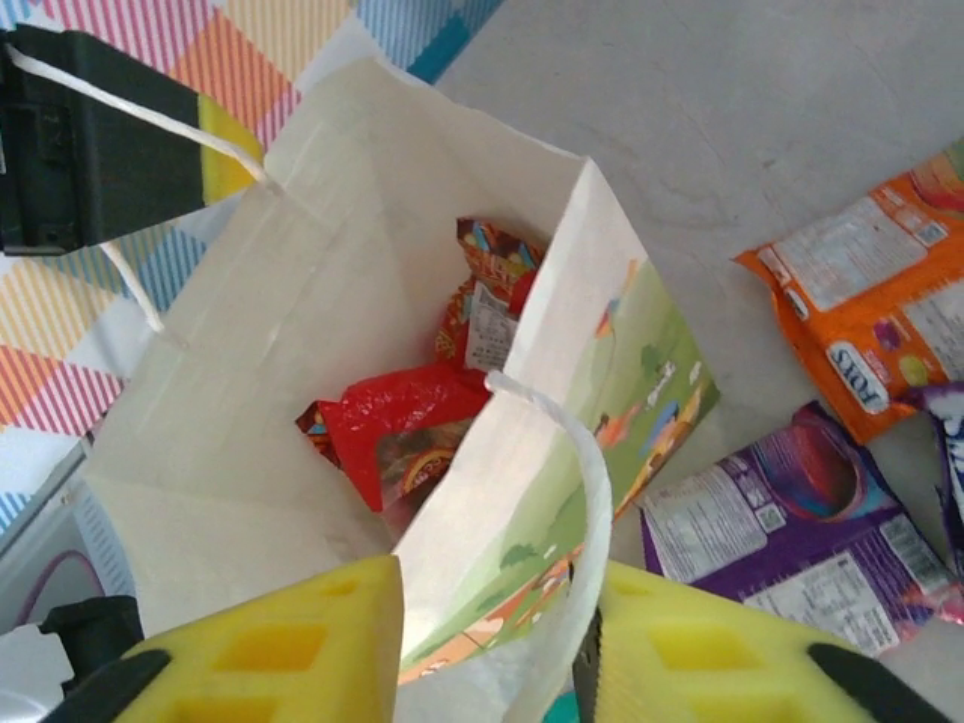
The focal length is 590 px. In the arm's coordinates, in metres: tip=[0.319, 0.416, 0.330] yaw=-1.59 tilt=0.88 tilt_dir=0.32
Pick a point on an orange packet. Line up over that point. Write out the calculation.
Orange packet: pixel (865, 285)
Going straight down, the gripper lands at: (674, 584)
Gap right in the image ≈ 0.129 m
Gap up in the image ≈ 0.162 m
Image right, in the arm's axes = (cos(yaw), sin(yaw)) = (cos(-1.59), sin(-1.59)) = (-0.019, -1.000)
Image up, in the arm's axes = (-sin(yaw), cos(yaw)) = (1.000, -0.019)
Move = gap right · image right + gap up · image up = 0.129 · (-0.019, -1.000) + 0.162 · (1.000, -0.019) = (0.160, -0.132) m
Target = tip + move = (0.319, 0.416) + (0.160, -0.132) = (0.479, 0.284) m
Length of the move = √(0.160² + (-0.132)²) = 0.207 m
Lined up to begin with (within 0.02 m)? 0.207 ≥ 0.02, so no
